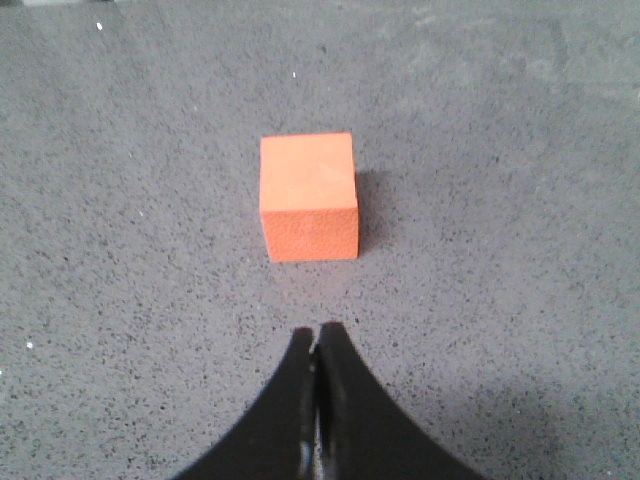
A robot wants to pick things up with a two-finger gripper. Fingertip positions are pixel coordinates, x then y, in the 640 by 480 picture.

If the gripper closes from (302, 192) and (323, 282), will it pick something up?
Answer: No

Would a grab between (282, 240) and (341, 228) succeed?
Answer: No

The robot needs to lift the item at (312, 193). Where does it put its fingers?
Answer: [[249, 205], [369, 197]]

